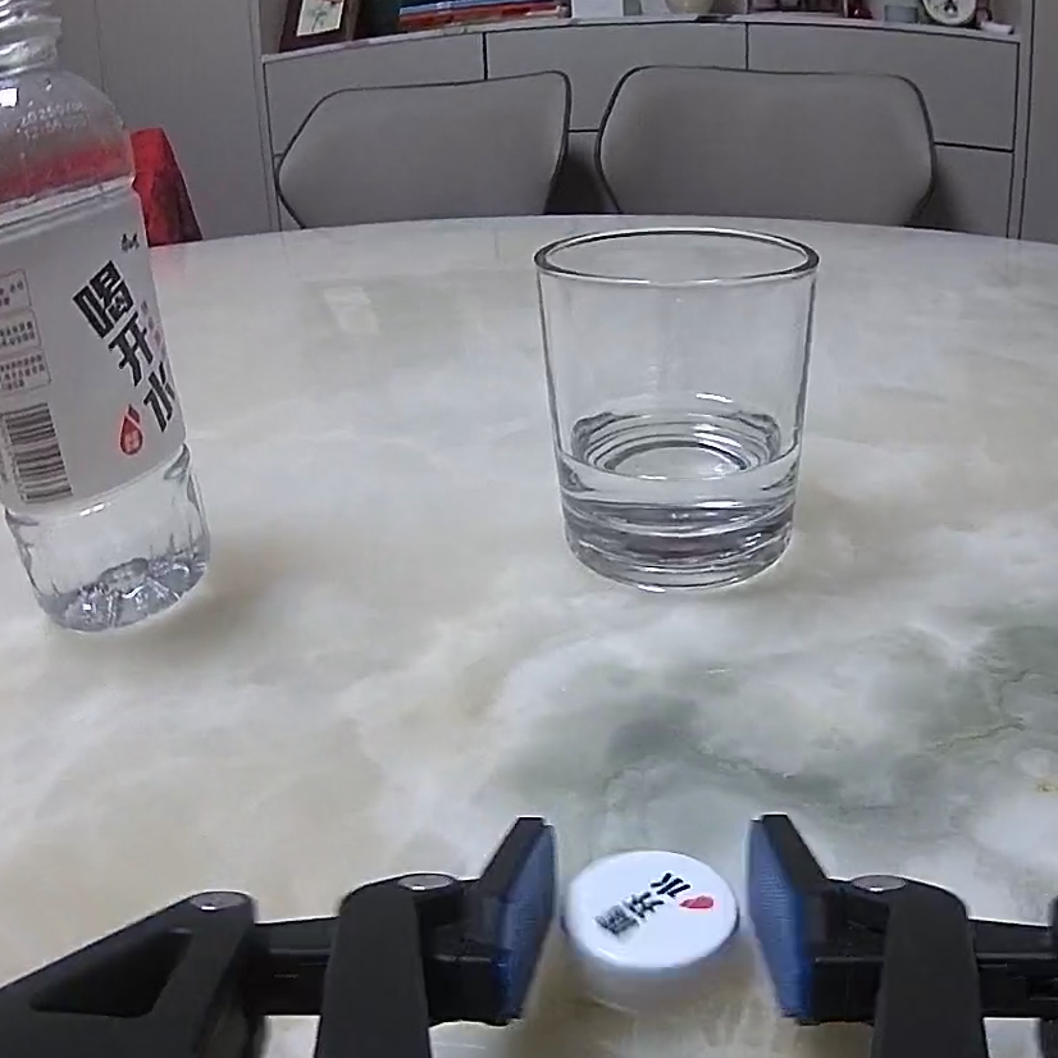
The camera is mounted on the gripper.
1. Kindly provide the distance between the white cap seen at (650, 926) and the bottle seen at (58, 331).
Roughly 0.194 metres
2. I need the width of the white cap.
Roughly 0.025 metres
3. How far is the white cap from me, looking through this camera?
Roughly 0.133 metres
